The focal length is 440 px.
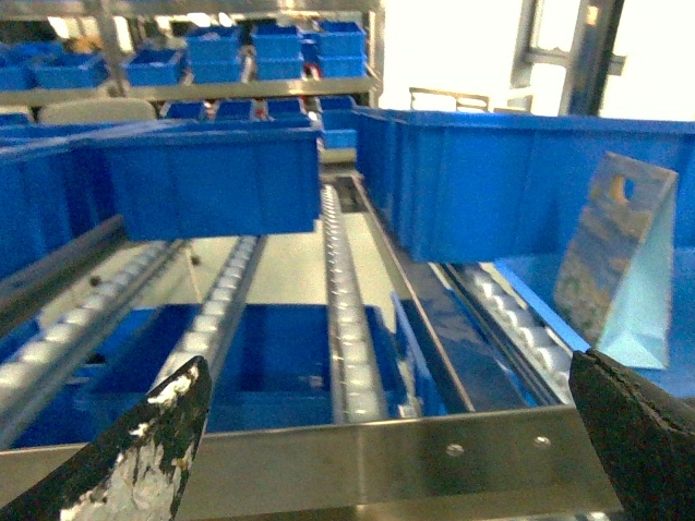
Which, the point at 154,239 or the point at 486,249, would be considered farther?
the point at 154,239

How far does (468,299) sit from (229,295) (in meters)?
0.287

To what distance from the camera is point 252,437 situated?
0.260 meters

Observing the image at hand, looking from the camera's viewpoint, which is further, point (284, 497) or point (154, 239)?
point (154, 239)

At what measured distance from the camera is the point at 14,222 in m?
0.559

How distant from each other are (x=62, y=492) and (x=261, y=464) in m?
0.220

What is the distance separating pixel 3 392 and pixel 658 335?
52.3 cm

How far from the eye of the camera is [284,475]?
0.265 m

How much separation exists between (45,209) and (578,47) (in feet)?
3.227

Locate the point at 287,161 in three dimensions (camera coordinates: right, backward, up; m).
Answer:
(-0.093, -0.695, 0.155)

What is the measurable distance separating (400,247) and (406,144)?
0.448ft

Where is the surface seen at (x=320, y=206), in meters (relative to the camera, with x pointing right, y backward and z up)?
(-0.045, -0.743, 0.091)

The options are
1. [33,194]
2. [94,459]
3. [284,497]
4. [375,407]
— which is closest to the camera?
[94,459]

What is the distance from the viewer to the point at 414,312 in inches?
16.71

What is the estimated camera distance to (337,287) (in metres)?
0.526

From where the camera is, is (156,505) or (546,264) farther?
(546,264)

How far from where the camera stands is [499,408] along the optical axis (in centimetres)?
27.6

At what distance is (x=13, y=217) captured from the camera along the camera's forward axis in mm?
556

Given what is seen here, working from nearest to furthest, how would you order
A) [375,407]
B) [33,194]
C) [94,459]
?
[94,459]
[375,407]
[33,194]

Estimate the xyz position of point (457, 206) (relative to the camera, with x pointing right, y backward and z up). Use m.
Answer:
(0.124, -0.492, 0.061)

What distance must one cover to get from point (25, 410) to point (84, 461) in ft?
1.276

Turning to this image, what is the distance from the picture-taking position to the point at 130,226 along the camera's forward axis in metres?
0.711

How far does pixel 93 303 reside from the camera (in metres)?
0.515
